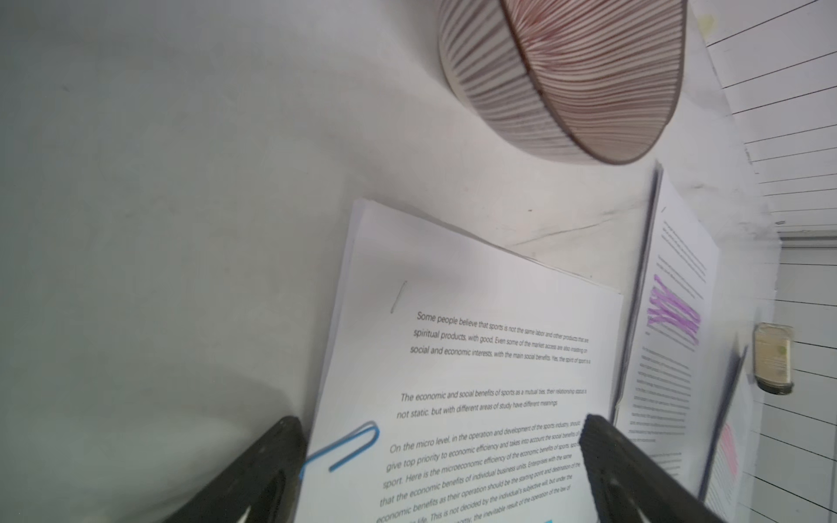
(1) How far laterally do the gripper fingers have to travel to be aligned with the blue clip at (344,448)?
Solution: Left 3.2 centimeters
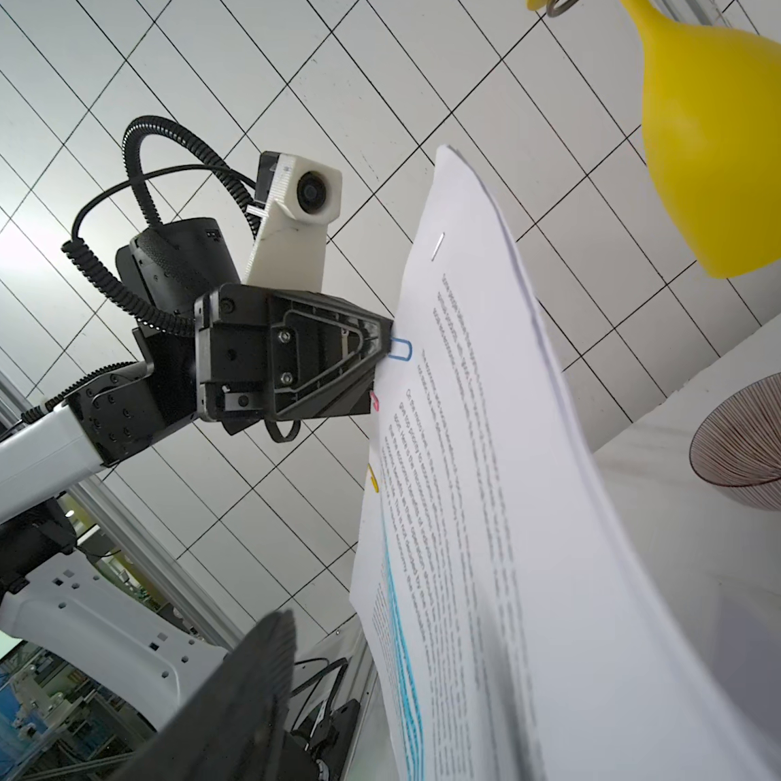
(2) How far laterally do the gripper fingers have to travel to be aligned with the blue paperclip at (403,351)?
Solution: Left 2.0 centimeters
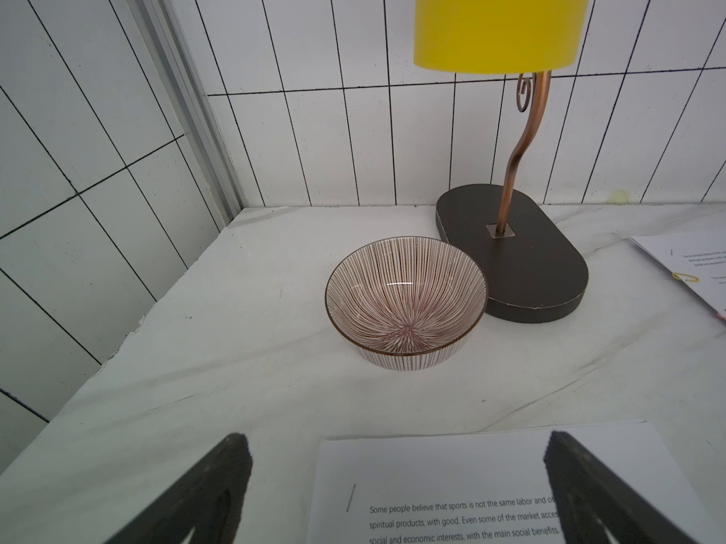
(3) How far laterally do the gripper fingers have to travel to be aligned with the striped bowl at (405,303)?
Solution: Right 1.3 centimeters
